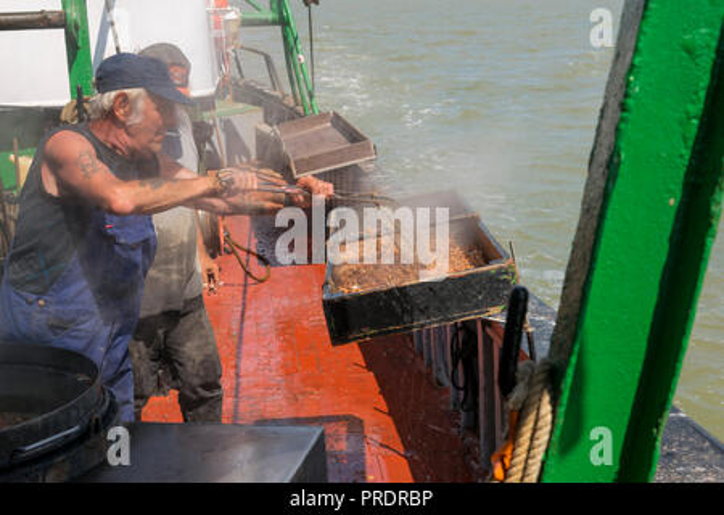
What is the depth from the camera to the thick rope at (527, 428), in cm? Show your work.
Opposite edges: (547, 360), (523, 482)
True size across the view: about 28.5 cm
Apparent size = sqrt((547 - 523)^2 + (482 - 360)^2) = 124 px
Focal length: about 680 px
Depth = focal length * true size / apparent size = 680 * 28.5 / 124 = 156.3 cm
